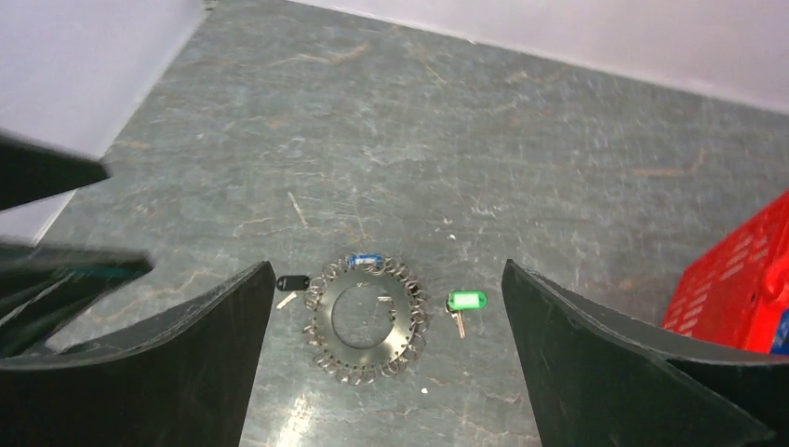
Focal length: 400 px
**Should the gripper head right in the camera's view if it wants to get sideways closer to the green key located at column 469, row 300?
1: no
2: yes**
2

**If the green key located at column 469, row 300 slid straight away from the gripper, which way would it move across this image, right or left?
1: right
2: left**
1

